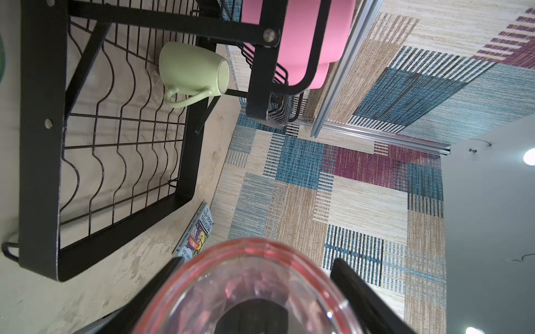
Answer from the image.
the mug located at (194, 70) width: 12.0 centimeters
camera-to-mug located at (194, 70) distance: 31.0 centimeters
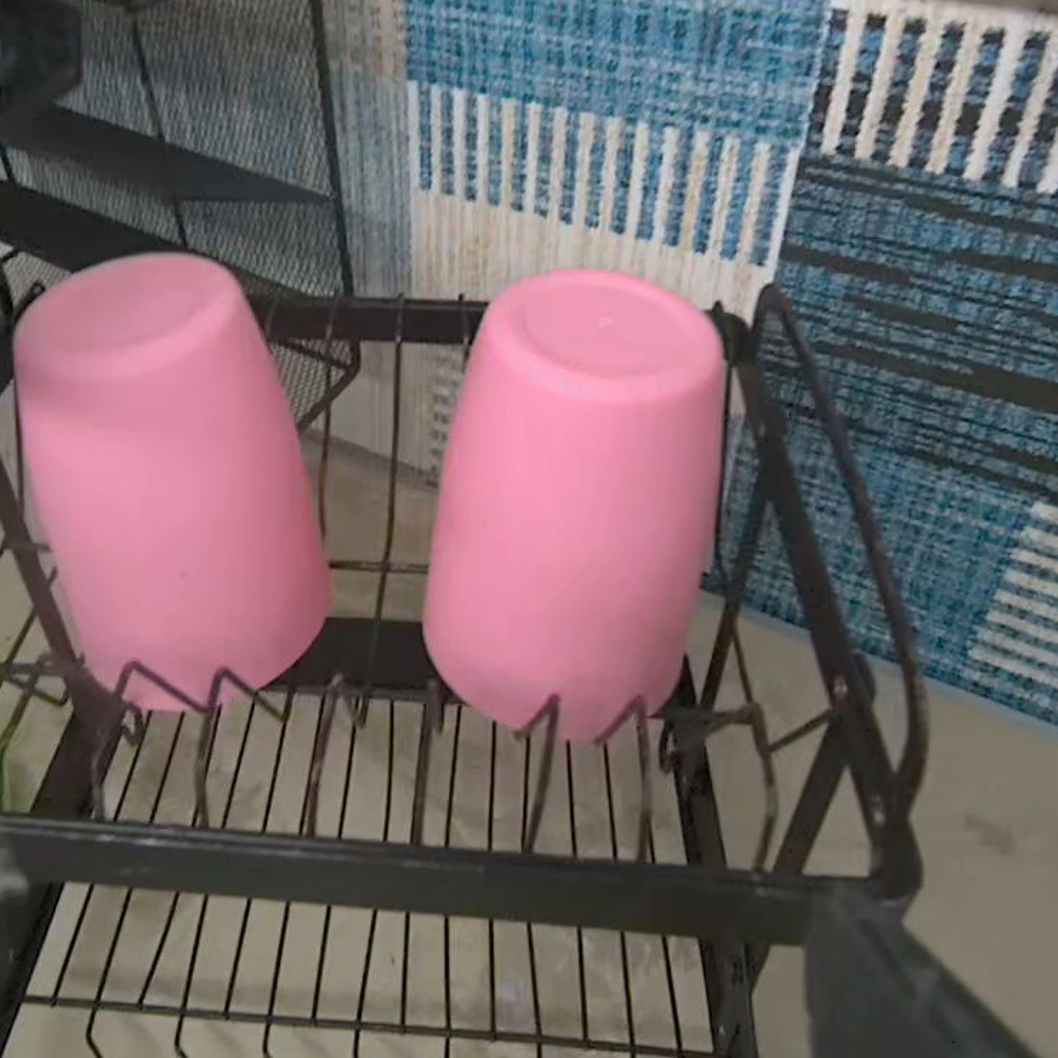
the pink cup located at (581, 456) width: 7.2 centimeters
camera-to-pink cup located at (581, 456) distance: 23.2 centimeters
